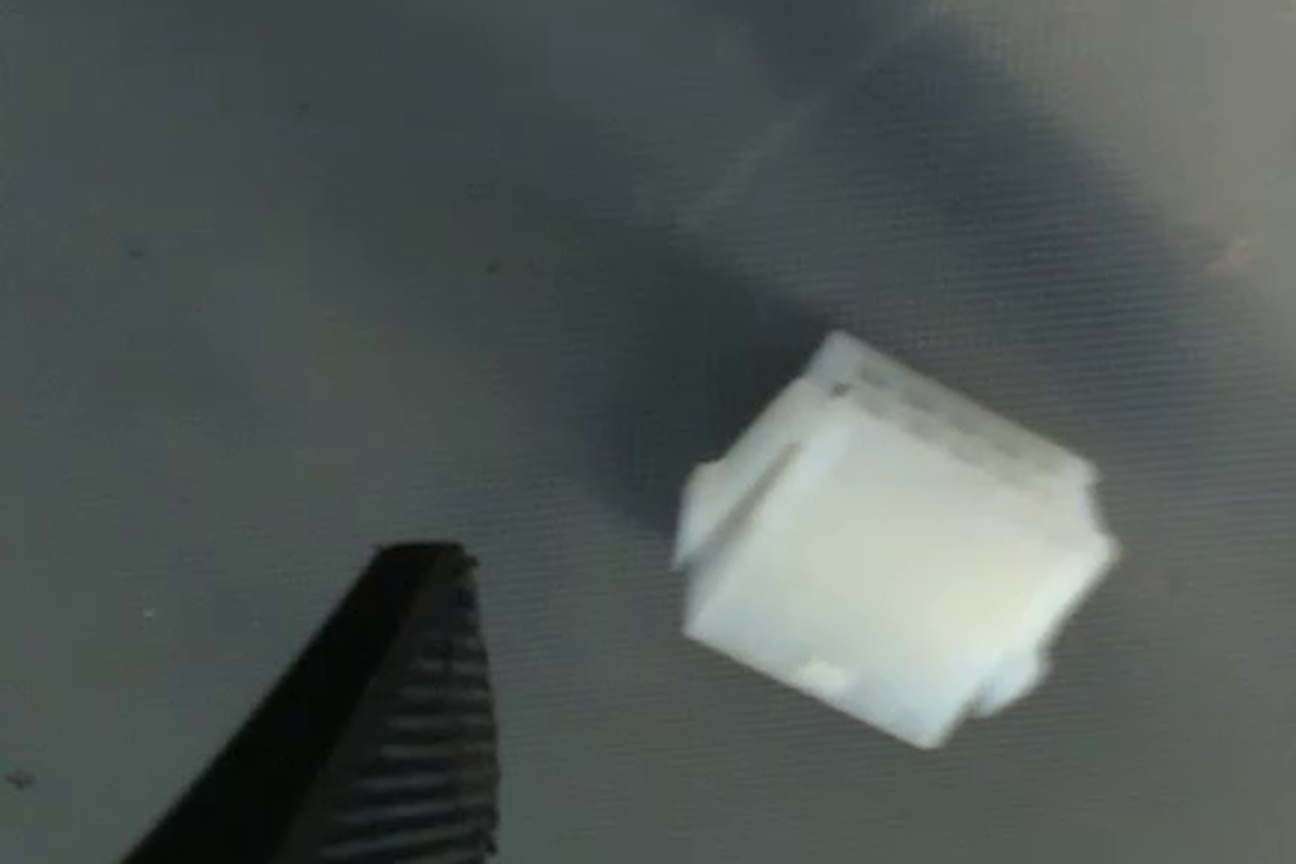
(1) The white terminal at (895, 540) — how wide is it in reality? In centimeters, please. Just the number.
Solution: 2.9
